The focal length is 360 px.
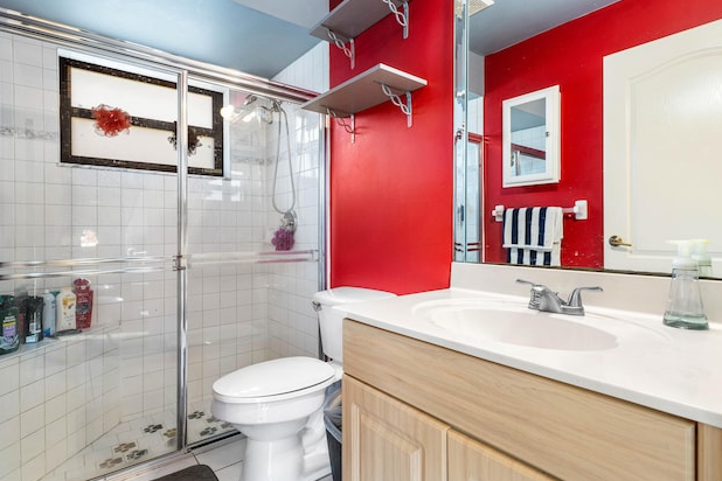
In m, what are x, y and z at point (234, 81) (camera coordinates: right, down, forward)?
(-0.63, -0.79, 1.78)

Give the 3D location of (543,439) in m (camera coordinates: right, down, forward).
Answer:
(0.28, 0.30, 0.54)

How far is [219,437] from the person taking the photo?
69.3 inches

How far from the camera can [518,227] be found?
116 cm

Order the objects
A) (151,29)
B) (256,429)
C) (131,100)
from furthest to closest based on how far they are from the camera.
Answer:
(151,29) → (131,100) → (256,429)

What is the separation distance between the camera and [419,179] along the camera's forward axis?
57.1 inches

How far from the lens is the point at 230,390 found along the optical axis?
1.29m

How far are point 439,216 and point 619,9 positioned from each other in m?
0.77

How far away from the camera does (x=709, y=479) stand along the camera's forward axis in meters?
0.40

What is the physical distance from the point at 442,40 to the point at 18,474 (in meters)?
2.36

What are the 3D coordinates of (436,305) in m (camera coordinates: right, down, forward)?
(0.22, 0.19, 1.04)

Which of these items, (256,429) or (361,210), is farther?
(361,210)

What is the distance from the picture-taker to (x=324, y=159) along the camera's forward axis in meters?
2.02

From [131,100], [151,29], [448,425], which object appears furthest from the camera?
[151,29]

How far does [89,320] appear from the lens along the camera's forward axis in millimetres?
1694

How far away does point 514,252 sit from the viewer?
45.6 inches

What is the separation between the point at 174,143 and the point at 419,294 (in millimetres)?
1368

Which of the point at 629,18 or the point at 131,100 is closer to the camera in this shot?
the point at 629,18

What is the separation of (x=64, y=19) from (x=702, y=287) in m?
2.86

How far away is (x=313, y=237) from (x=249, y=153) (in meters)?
0.58

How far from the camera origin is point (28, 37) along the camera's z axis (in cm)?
140

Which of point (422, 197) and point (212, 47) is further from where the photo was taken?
point (212, 47)

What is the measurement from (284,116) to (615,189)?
1.69m
